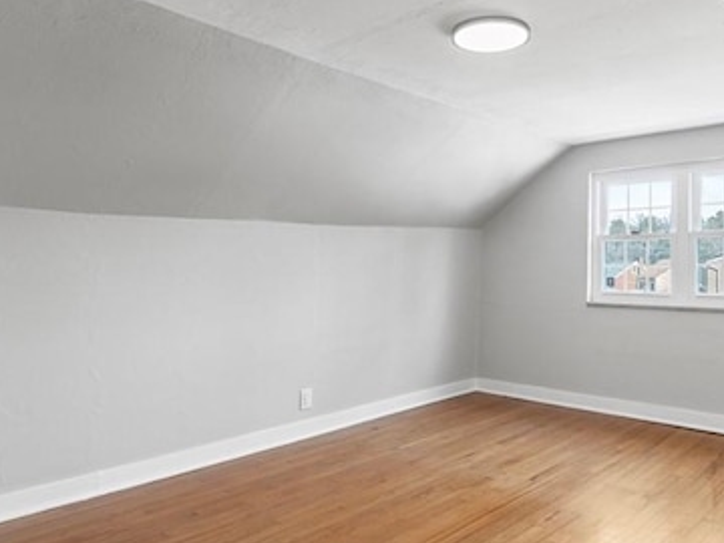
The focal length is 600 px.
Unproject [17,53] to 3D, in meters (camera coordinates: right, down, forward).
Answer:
(-1.27, -0.82, 2.44)

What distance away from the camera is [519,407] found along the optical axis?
200 inches

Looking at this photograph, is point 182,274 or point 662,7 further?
point 182,274

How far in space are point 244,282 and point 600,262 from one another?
2.95m

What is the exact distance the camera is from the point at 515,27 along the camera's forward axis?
244 centimetres

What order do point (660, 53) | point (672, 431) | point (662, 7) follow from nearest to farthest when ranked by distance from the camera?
point (662, 7)
point (660, 53)
point (672, 431)

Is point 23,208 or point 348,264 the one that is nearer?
point 23,208

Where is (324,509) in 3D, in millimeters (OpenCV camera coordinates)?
(-170, 1203, 3105)

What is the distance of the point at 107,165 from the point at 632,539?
3072 mm

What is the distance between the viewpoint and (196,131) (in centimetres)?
319

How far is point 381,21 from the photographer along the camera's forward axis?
2526mm

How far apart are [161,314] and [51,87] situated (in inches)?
57.1

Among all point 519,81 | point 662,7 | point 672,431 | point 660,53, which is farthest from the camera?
point 672,431

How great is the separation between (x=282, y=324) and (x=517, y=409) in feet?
7.13

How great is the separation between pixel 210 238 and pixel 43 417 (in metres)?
1.30

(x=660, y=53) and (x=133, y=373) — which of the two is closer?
(x=660, y=53)

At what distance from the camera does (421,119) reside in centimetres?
382

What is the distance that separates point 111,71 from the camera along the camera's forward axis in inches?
105

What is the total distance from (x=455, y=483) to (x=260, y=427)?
4.67 ft

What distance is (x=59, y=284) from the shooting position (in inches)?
131

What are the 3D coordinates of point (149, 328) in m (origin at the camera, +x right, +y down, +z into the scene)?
(-1.19, 0.33, 3.65)

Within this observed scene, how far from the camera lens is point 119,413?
11.6 feet

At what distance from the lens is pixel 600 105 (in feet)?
12.2
